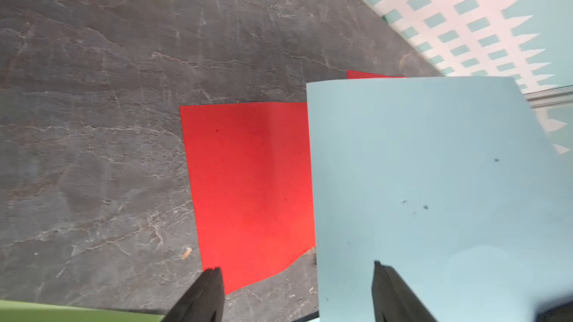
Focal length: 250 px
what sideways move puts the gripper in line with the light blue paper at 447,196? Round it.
It's 0.08 meters right.

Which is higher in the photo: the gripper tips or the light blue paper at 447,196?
In the photo, the light blue paper at 447,196 appears higher than the gripper tips.

